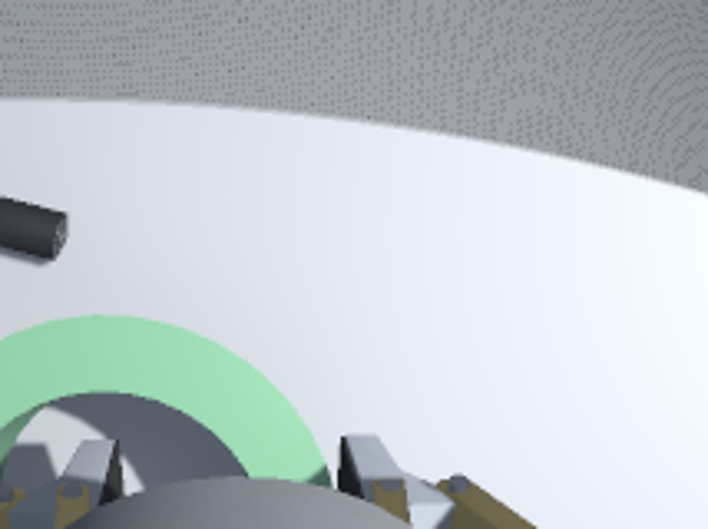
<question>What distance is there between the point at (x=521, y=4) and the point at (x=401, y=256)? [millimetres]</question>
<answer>1258 millimetres</answer>
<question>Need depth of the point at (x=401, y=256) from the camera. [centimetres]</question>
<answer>21.2 centimetres</answer>
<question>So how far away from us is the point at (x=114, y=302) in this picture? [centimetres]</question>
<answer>18.8 centimetres</answer>
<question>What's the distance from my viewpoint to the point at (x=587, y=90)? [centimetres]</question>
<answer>131.6 centimetres</answer>
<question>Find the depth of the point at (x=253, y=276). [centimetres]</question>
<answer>19.9 centimetres</answer>
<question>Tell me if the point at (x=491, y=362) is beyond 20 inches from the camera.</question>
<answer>nope</answer>
